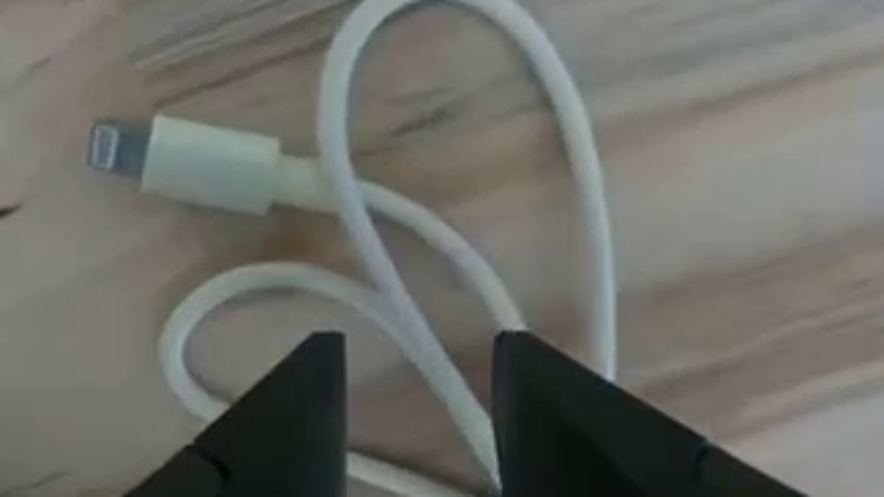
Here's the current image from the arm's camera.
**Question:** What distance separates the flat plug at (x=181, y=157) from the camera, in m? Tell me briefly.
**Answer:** The depth of the flat plug at (x=181, y=157) is 0.107 m.

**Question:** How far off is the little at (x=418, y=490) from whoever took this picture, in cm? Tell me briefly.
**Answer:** From the viewpoint of this photo, the little at (x=418, y=490) is 12.6 cm away.

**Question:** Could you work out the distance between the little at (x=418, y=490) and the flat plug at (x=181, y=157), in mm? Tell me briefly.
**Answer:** The Euclidean distance from the little at (x=418, y=490) to the flat plug at (x=181, y=157) measures 58 mm.

